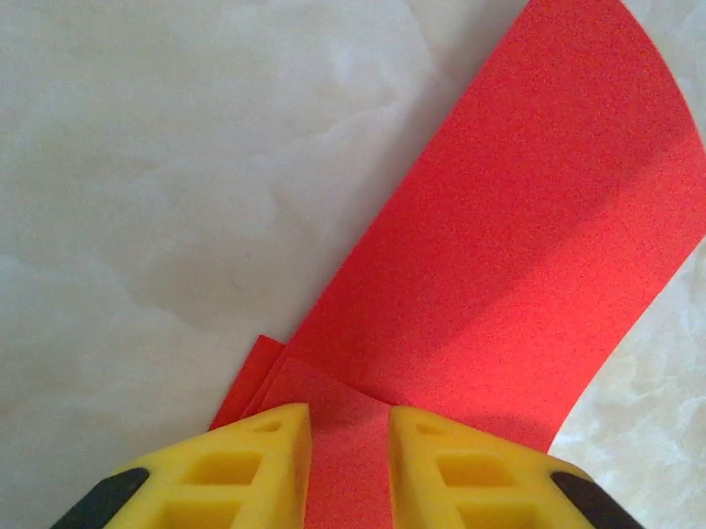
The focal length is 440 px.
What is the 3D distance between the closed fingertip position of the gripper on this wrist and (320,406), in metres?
0.008

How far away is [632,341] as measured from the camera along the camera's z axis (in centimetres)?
14.7

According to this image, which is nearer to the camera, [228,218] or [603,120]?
[228,218]

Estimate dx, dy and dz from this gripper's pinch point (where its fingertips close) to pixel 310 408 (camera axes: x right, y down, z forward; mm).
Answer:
(-8, -4, 0)

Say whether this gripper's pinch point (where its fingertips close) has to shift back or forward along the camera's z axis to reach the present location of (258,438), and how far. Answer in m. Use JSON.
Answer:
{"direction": "back", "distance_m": 0.020}

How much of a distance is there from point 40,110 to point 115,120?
10mm

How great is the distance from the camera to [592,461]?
15.0 centimetres

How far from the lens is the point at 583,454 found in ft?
0.48

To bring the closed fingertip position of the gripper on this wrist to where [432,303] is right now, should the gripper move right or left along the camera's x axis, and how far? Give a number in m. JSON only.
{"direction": "right", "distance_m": 0.020}

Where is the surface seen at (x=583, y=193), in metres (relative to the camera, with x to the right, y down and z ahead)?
(0.064, -0.020, 0.116)

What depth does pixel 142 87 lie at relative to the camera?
7.1cm

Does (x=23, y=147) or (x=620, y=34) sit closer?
(x=23, y=147)

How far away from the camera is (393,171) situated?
0.09m

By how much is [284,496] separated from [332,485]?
0.04 metres

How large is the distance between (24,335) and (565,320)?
0.422ft

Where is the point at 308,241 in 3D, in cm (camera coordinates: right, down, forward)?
(-0.8, -0.5, 8.9)

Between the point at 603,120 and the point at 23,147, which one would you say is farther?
the point at 603,120

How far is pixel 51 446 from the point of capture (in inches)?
2.92

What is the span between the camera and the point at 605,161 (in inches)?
4.57

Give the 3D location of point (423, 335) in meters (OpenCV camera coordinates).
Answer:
(0.019, 0.016, 0.105)

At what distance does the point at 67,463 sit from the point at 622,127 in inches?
5.85

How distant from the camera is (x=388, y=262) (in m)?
0.10

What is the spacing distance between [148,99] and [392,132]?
0.05m

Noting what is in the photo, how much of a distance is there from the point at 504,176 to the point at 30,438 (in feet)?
0.36

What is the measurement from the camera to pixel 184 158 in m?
0.08
